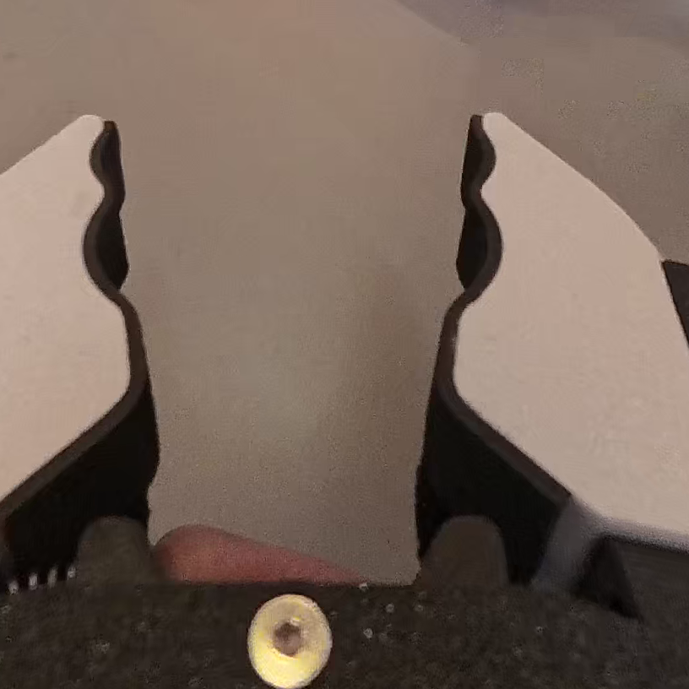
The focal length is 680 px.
please estimate depth for pixel [339, 398]
Round it. Don't use digits.
Twenty-two centimetres.
is the camera less than 4 centimetres away from pixel [64, 494]
No.
Pixel [95, 469] is less than 10 centimetres from camera, true?
Yes.
